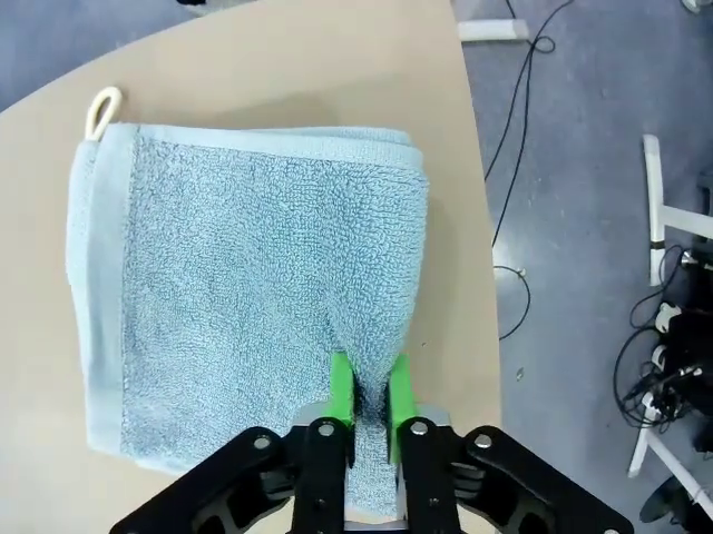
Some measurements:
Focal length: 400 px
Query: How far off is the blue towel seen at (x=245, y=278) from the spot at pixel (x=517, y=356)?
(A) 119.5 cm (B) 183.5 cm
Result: A
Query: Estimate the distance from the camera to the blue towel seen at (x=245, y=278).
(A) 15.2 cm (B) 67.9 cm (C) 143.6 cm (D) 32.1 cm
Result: A
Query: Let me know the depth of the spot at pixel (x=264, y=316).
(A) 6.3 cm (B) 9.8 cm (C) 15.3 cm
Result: C
